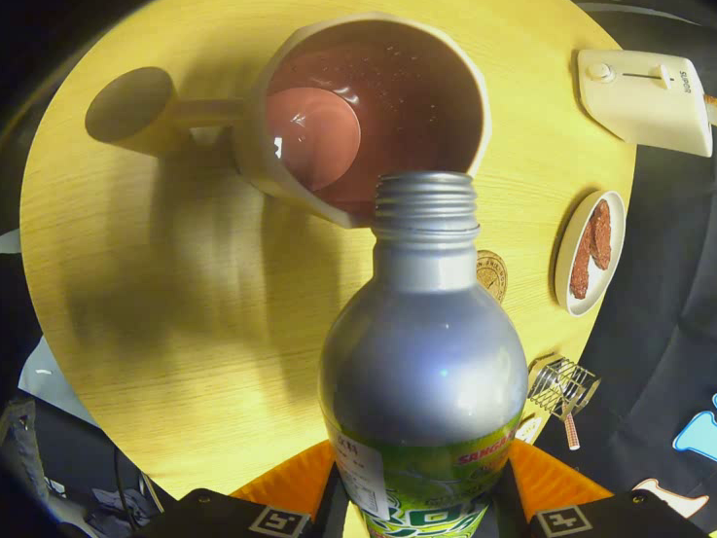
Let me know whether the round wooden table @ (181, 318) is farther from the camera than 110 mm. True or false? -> True
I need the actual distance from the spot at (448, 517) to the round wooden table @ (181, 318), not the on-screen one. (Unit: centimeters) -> 19.4
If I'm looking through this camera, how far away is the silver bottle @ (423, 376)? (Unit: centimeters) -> 6.8
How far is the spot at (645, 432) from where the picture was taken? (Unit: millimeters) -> 387
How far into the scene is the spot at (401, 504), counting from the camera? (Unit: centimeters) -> 7.7
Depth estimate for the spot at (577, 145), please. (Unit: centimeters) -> 28.8
